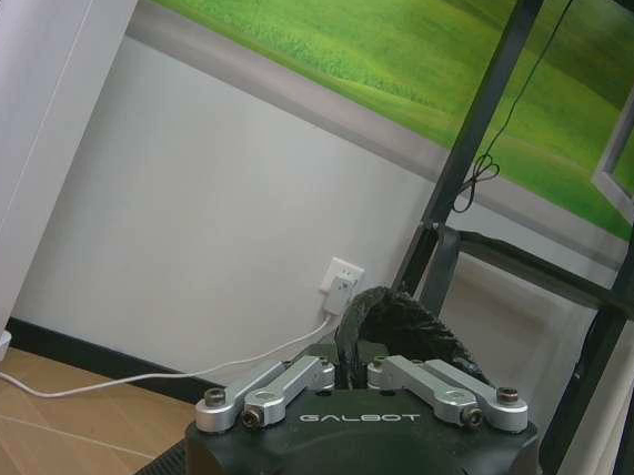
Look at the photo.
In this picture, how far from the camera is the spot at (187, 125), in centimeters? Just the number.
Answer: 93.9
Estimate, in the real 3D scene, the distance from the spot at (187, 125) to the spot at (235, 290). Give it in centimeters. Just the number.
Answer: 37.2
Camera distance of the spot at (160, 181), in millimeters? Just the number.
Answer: 940
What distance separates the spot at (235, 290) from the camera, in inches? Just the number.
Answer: 39.0
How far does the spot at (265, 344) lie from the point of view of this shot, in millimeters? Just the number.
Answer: 1012
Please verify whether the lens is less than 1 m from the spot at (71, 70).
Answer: Yes
